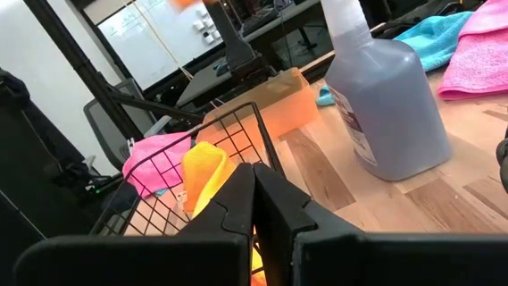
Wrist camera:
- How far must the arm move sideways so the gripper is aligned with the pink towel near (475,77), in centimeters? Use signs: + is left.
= -31.3
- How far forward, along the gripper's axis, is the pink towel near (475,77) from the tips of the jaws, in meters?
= 0.280
